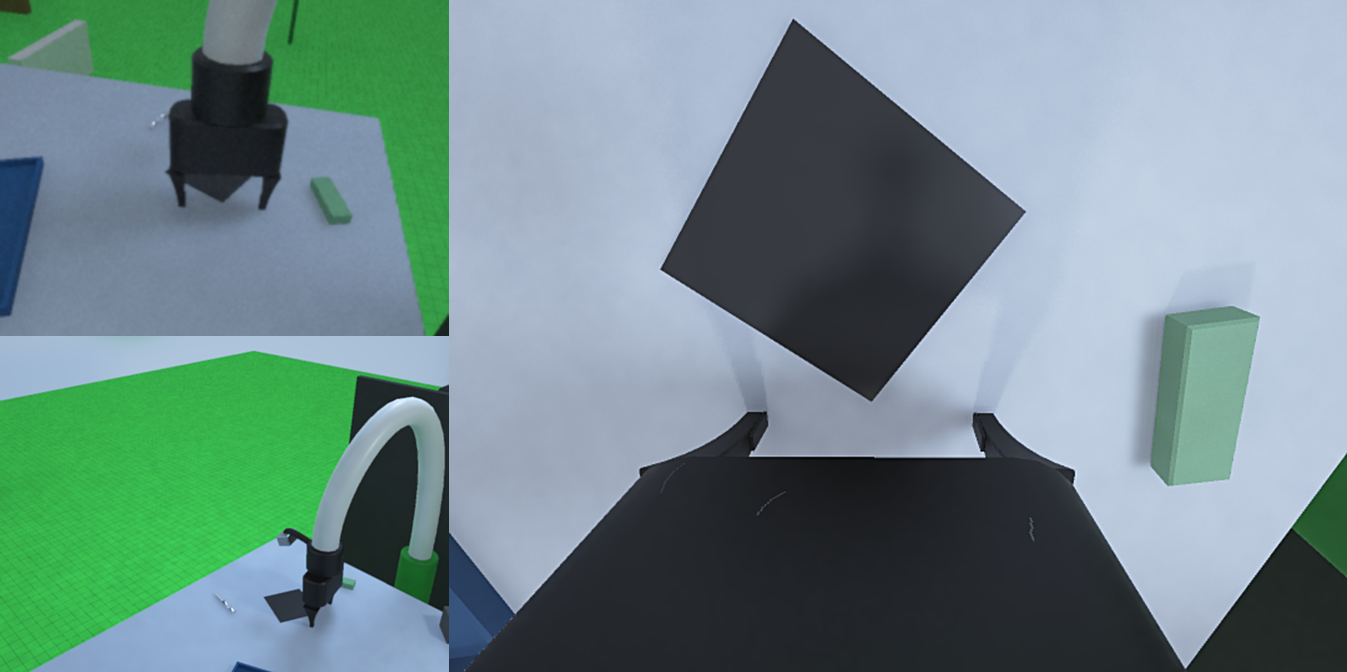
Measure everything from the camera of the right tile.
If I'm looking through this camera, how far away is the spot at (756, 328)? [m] I'd estimate 0.153 m.
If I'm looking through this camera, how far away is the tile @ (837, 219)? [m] I'd estimate 0.139 m.
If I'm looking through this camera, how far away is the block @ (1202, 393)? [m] I'd estimate 0.149 m.
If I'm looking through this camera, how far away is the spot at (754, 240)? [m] I'd estimate 0.142 m.
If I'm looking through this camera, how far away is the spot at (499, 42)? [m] I'd estimate 0.122 m.
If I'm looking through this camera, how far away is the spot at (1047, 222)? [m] I'd estimate 0.142 m.
